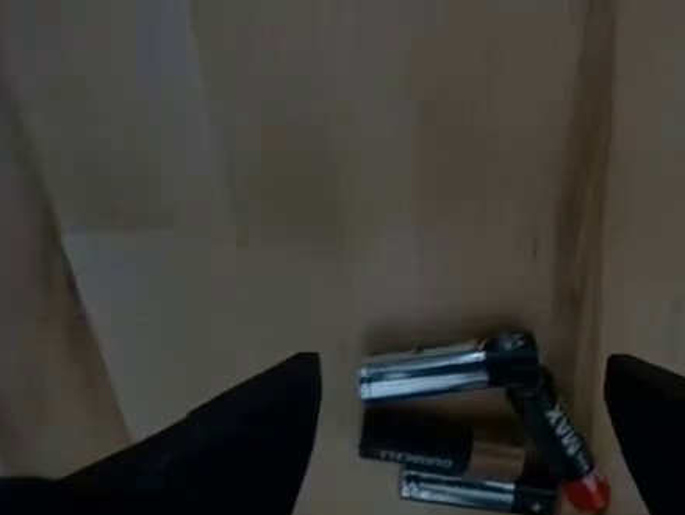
Operator: gap between jaw tips and the battery at pixel (x=419, y=373)?
Options: 24 millimeters | 12 millimeters | 6 millimeters
Robot: 24 millimeters
